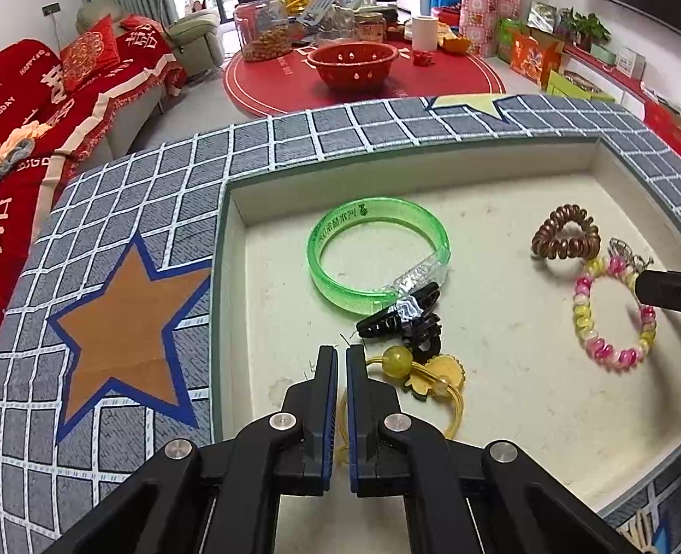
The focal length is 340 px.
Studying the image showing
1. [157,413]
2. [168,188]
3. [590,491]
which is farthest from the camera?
[168,188]

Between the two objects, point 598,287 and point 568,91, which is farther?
point 568,91

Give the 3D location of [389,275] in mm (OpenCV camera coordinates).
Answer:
(26, -1, 178)

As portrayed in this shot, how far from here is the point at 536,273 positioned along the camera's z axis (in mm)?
168

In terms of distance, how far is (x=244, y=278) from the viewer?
18.7cm

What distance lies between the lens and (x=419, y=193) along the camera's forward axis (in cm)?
21.3

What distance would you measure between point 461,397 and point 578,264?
4.62 inches

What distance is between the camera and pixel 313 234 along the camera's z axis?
0.600 feet

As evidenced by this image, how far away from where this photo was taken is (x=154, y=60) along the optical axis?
53.94 inches

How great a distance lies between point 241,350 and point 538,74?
2.264 m

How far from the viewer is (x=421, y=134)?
26.6 centimetres

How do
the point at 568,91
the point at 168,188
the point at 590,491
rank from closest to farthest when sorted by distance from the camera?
the point at 590,491, the point at 168,188, the point at 568,91

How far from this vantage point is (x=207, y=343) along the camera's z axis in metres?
0.167

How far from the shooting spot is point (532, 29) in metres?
1.560

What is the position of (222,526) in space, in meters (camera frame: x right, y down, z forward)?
(-0.021, 0.044, 0.045)

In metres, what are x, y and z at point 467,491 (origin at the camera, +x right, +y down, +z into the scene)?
(0.029, 0.050, 0.063)

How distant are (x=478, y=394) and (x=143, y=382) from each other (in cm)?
16.9

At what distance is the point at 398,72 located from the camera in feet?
2.151

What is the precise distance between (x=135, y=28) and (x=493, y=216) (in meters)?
2.231

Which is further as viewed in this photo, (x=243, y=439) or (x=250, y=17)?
(x=250, y=17)

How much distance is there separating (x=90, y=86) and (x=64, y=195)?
54.45 inches

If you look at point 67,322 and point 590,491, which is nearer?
point 590,491

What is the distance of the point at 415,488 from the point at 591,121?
0.421 m
